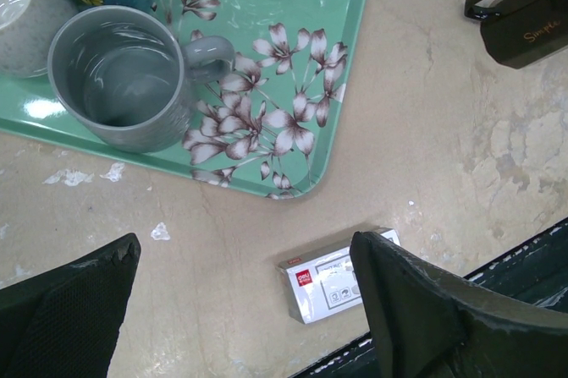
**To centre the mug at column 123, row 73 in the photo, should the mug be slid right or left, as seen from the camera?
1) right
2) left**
1

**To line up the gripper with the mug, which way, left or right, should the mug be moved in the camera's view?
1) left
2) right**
2

